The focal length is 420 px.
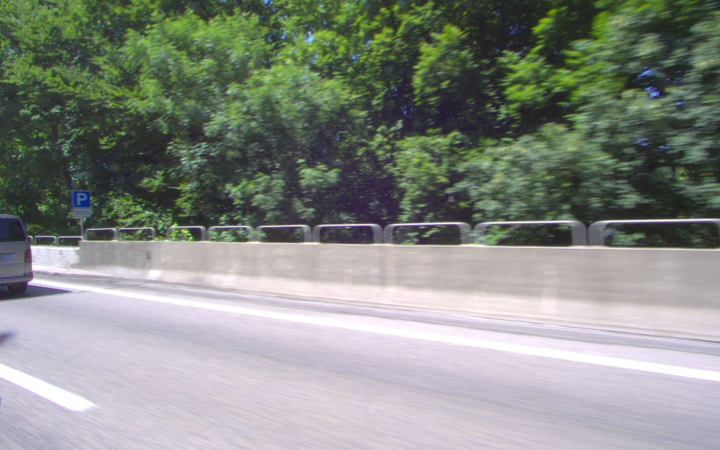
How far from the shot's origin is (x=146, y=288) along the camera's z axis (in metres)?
11.6

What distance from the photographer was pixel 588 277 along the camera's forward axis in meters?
6.46

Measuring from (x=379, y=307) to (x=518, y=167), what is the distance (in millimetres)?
5145

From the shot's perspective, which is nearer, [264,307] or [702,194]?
[264,307]

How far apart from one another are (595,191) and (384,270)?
18.2 feet

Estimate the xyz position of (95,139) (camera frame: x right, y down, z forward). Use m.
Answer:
(-15.81, -4.89, 26.05)

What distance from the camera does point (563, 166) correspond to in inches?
404

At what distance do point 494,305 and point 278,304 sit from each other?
4.35m

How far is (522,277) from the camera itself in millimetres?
6979

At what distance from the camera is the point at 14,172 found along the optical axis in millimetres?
31357

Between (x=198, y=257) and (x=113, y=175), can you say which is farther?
(x=113, y=175)

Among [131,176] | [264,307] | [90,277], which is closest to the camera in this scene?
[264,307]

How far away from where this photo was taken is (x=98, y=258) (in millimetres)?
14837

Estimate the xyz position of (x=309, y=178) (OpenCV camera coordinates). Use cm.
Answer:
(-181, -161, 1541)

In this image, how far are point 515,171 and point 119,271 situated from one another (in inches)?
494

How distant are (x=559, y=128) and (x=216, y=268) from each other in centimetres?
943

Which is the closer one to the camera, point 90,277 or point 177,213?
point 90,277

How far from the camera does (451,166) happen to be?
16.5m

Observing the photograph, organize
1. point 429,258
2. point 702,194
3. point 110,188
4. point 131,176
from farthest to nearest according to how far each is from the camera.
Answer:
1. point 110,188
2. point 131,176
3. point 702,194
4. point 429,258

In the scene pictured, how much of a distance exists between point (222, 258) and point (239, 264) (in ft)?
2.24

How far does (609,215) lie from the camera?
501 inches

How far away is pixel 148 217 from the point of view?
21358 mm

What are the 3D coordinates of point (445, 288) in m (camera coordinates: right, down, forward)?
(1.57, 1.12, 7.71)
